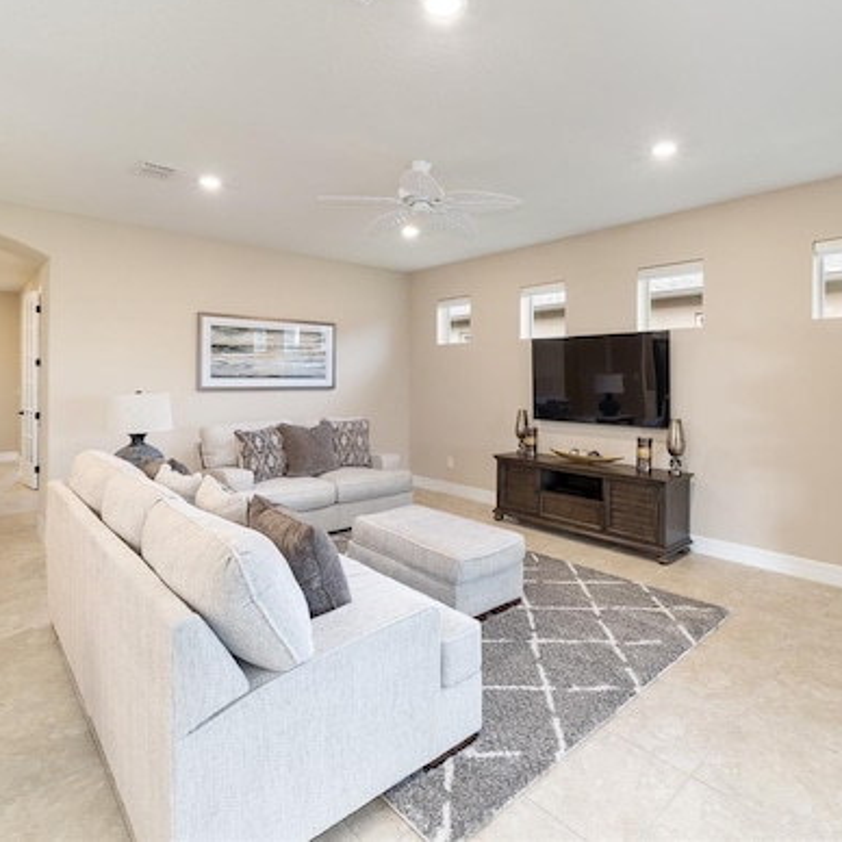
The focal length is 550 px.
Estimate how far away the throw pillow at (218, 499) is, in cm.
223.4
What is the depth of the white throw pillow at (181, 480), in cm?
274.4
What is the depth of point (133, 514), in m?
2.082
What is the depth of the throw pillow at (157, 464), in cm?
300.7
